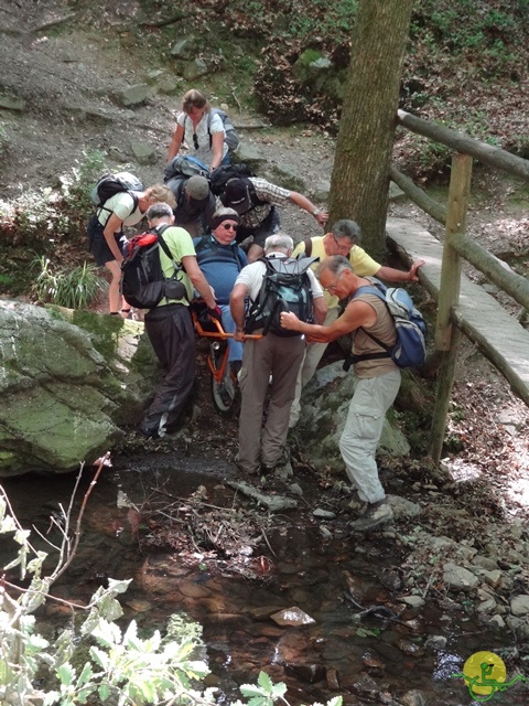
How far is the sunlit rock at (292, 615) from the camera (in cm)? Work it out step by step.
Edges: (270, 616), (315, 621)
Physical size: about 29.0 cm
Apparent size = sqrt((315 - 270)^2 + (621 - 616)^2) = 45 px
Focal length: about 750 px
Depth = focal length * physical size / apparent size = 750 * 29.0 / 45 = 483.3 cm
